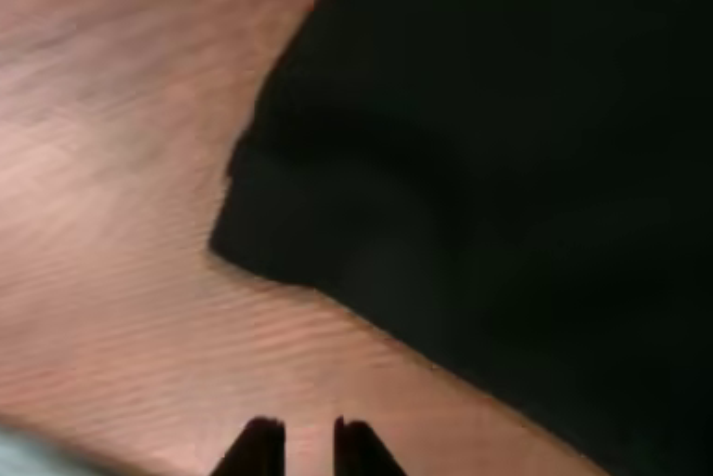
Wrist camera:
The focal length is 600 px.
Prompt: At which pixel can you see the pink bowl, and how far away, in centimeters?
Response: I can't see the pink bowl here.

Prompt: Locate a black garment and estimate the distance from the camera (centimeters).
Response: (x=611, y=134), 11.6 cm

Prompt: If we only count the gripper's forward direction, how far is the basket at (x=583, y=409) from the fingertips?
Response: I don't see any basket in this image.

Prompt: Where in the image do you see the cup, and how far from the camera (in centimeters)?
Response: No cup in view, so I can't say.

